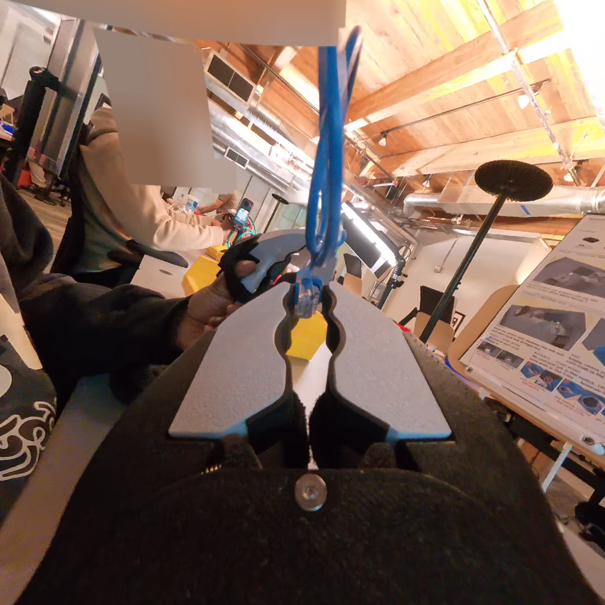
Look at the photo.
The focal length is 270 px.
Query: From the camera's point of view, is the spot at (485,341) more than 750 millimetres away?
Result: No.
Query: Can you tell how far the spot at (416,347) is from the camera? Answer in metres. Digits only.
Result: 0.088
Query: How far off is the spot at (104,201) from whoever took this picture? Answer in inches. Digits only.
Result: 35.5
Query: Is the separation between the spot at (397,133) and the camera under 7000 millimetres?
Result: Yes.
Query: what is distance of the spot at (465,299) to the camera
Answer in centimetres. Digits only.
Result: 488.1
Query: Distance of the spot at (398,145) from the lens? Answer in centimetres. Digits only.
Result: 468.5
